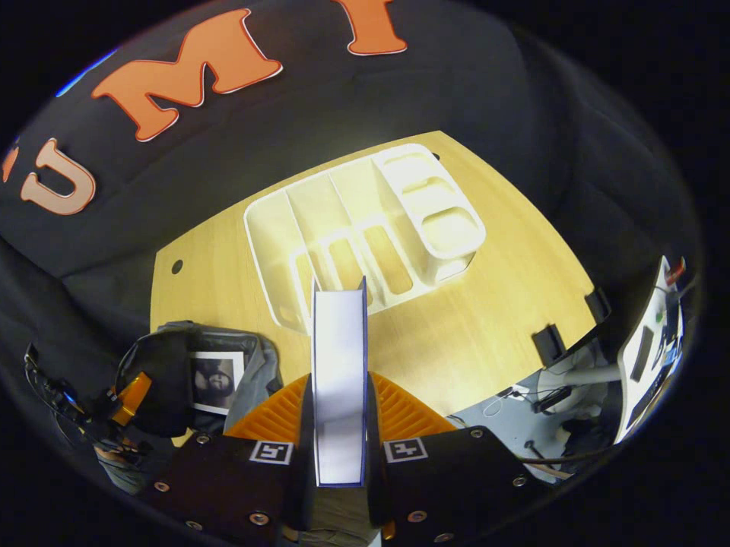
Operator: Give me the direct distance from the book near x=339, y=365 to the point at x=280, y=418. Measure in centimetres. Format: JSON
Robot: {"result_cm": 5.2}
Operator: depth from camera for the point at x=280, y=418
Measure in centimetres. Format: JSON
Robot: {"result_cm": 8.7}
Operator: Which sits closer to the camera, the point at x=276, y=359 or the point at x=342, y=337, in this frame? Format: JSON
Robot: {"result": "point at x=342, y=337"}
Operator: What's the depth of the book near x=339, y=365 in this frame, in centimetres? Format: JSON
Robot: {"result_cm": 13.2}
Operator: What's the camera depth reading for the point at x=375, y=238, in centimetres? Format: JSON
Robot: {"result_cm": 50.7}
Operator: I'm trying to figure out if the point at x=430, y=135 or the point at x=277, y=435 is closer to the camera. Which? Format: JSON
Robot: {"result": "point at x=277, y=435"}
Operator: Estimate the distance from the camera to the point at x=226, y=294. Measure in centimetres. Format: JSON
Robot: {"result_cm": 53.4}
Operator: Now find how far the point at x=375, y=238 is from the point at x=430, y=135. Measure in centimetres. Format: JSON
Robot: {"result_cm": 47.5}
